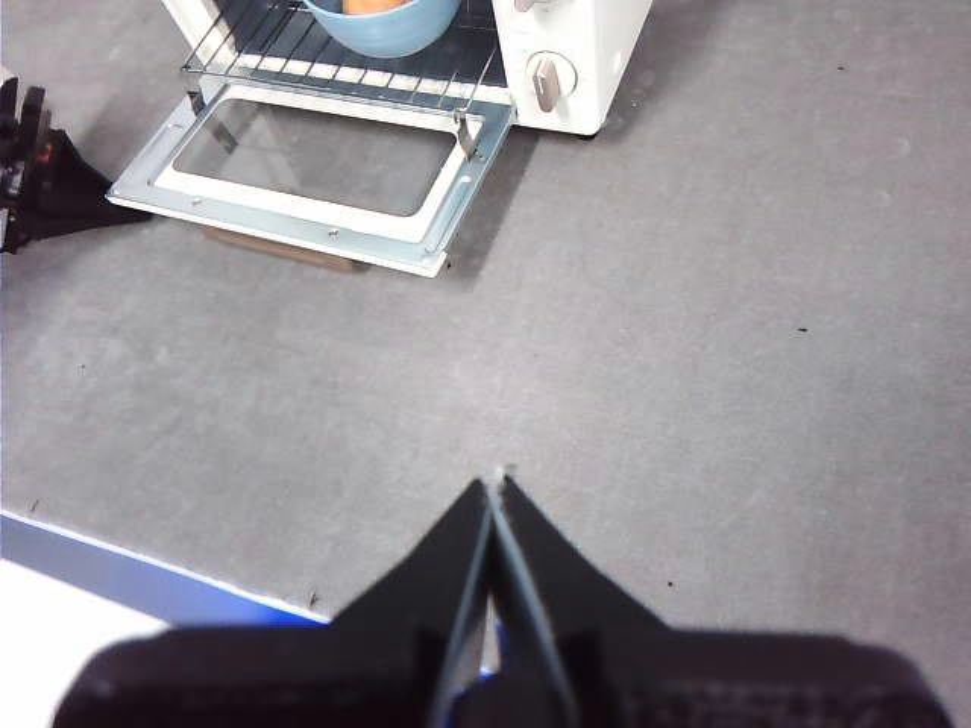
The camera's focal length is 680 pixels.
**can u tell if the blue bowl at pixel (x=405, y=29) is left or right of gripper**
left

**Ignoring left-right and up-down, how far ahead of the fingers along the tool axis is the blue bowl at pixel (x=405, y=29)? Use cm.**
39.1

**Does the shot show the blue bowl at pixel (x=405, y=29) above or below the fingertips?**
above

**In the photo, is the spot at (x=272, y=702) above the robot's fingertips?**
no

